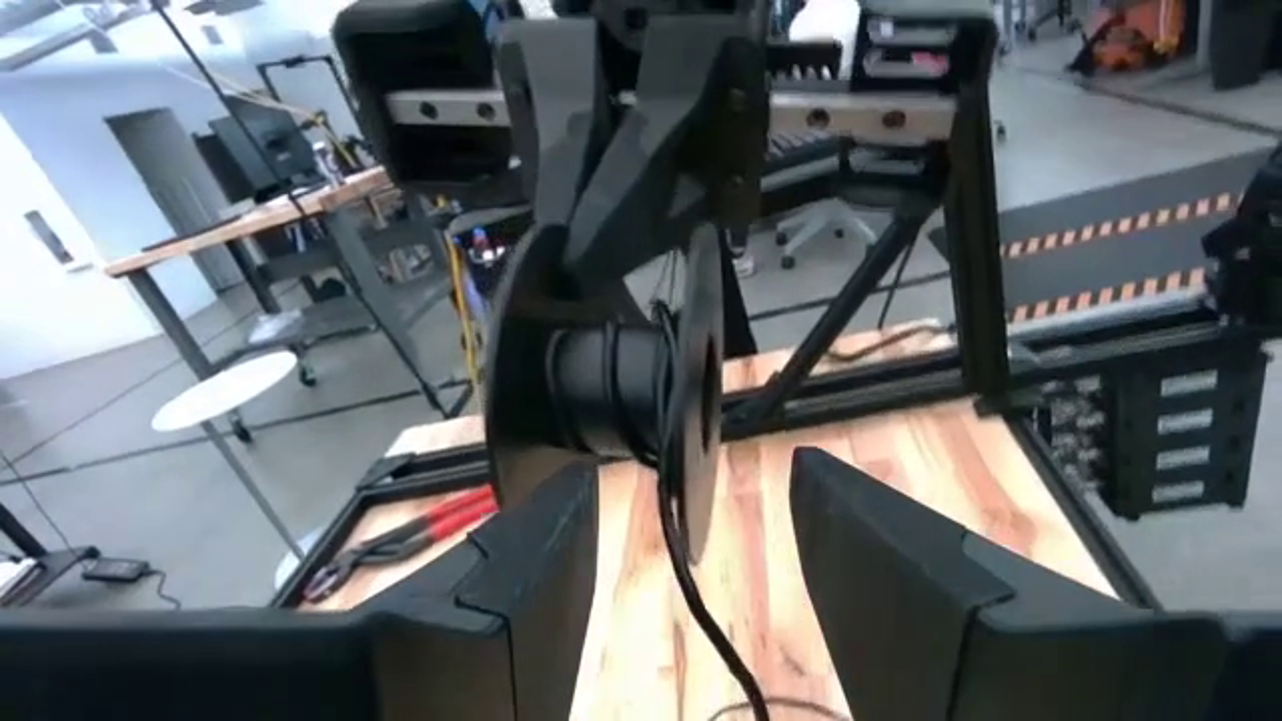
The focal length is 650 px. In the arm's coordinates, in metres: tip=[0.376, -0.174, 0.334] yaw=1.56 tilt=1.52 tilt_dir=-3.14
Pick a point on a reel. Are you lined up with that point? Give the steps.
Reel: at (621, 381)
Spot straight below the gripper: below the picture
Gap right in the picture: about -0.012 m
Gap up in the picture: about 0.028 m
Picture right, in the arm's axes = (cos(yaw), sin(yaw)) = (cos(1.56), sin(1.56)) = (0.011, 1.000)
Picture up, in the arm's axes = (-sin(yaw), cos(yaw)) = (-1.000, 0.011)
Move = gap right * picture right + gap up * picture up = -0.012 * (0.011, 1.000) + 0.028 * (-1.000, 0.011) = (-0.028, -0.012) m
New position = tip + move = (0.376, -0.174) + (-0.028, -0.012) = (0.348, -0.186) m
Length of the move = sqrt((-0.028)^2 + (-0.012)^2) = 0.030 m
Lined up (within 0.02 m)? 0.030 >= 0.02, so no
